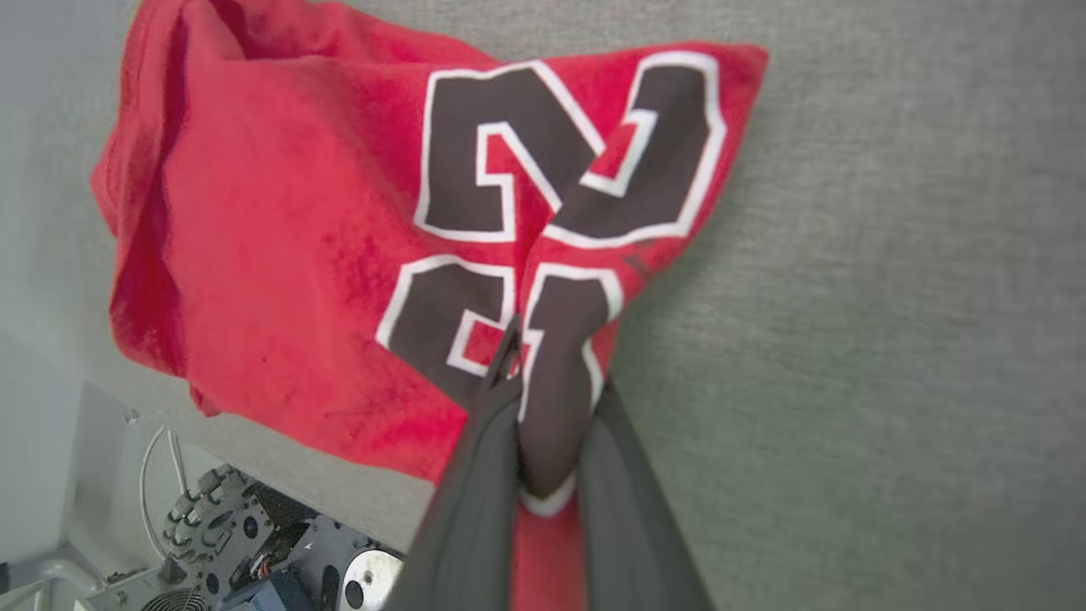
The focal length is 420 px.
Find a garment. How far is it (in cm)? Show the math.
Pixel: (281, 254)
Edge pixels: (393, 469), (438, 34)
Span in pixels = √((438 - 393)² + (469 - 34)²) = 437 px
Physical span ≈ 14.3 cm
Depth = focal length · physical span / span in pixels = 420 · 14.3 / 437 = 13.7 cm
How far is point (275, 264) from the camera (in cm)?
13.6
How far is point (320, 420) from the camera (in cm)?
14.2
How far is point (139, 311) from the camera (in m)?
0.170
